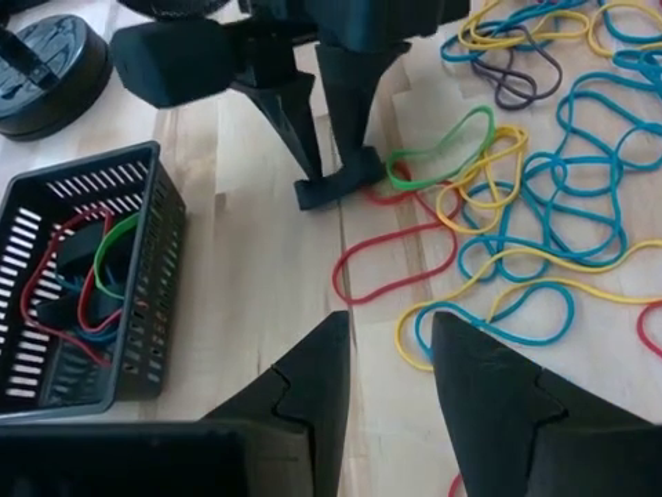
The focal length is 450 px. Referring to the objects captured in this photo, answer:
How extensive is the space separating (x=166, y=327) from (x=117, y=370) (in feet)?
0.183

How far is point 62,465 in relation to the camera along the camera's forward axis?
0.036 meters

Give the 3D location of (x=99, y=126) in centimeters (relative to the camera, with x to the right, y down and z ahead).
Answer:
(-19.4, -10.3, 38.3)

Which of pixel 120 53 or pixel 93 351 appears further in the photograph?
pixel 93 351

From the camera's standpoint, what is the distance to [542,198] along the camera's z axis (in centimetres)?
23.7

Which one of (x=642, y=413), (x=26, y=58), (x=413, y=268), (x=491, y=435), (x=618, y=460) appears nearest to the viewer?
(x=618, y=460)

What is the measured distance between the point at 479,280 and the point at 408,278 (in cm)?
3.7

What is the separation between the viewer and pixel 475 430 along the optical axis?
77mm

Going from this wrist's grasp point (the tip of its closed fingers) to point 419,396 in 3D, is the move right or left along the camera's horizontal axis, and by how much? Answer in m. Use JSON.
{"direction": "right", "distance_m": 0.028}

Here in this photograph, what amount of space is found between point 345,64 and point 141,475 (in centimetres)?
22.8

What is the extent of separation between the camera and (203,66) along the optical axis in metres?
0.191

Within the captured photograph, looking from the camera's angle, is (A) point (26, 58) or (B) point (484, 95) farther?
(A) point (26, 58)

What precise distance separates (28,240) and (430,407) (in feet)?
0.880

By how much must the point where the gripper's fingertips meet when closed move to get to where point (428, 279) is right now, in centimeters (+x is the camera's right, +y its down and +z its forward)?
(3.7, -0.4, 12.9)

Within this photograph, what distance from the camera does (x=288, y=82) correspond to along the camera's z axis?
21.6 centimetres

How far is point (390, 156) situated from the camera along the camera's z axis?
0.277 metres

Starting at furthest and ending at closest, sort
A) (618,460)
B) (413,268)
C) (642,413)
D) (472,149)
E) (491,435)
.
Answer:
1. (472,149)
2. (413,268)
3. (642,413)
4. (491,435)
5. (618,460)

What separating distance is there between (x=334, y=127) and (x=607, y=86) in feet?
0.532

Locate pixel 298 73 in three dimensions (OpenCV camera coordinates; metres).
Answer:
(-0.016, -0.085, 0.220)

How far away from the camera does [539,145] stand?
9.87 inches

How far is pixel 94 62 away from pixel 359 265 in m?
0.318

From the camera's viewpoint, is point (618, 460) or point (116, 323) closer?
point (618, 460)

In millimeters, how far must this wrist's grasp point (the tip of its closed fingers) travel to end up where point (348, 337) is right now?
20

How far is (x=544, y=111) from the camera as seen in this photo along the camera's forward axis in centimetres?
26.0

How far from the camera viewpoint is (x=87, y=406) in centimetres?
20.3

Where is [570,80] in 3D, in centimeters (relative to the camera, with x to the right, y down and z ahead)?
(14.5, -10.2, 26.3)

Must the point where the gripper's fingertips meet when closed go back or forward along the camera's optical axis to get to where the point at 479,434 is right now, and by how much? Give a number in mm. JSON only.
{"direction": "back", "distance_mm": 34}
